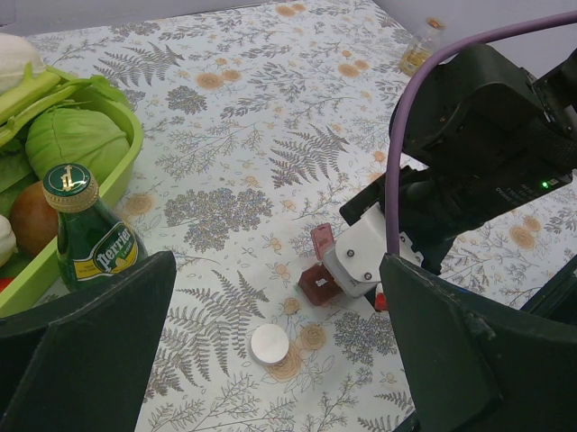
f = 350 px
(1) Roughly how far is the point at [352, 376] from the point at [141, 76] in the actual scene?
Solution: 500 millimetres
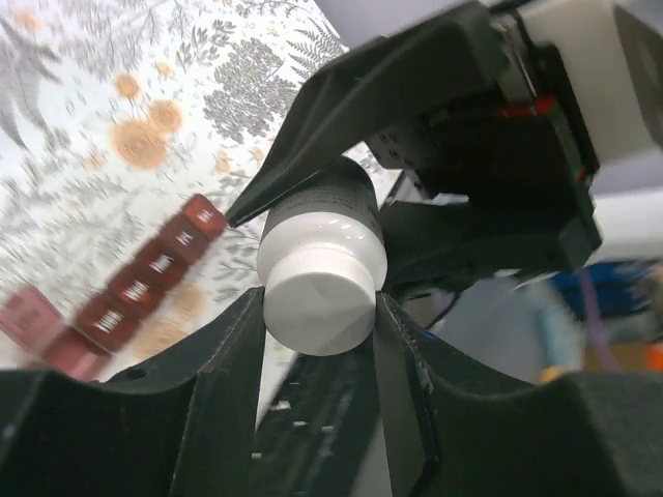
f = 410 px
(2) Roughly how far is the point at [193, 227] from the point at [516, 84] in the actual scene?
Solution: 270 millimetres
